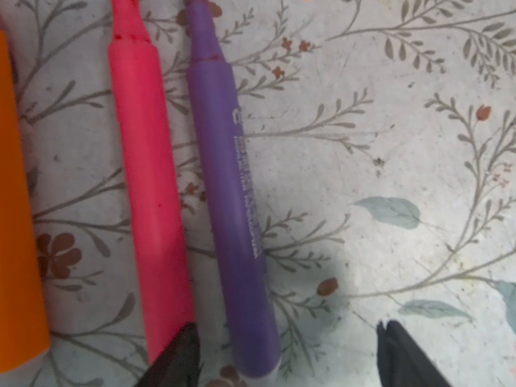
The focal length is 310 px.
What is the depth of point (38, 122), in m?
0.10
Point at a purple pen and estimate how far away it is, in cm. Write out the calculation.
Location: (231, 210)
Opposite edges: (205, 185), (250, 178)
Apparent size = sqrt((250 - 205)^2 + (185 - 178)^2) = 46 px
True size: about 1.4 cm
Depth = focal length * true size / apparent size = 310 * 1.4 / 46 = 9.4 cm
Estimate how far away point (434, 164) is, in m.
0.12
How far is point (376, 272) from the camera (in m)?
0.12
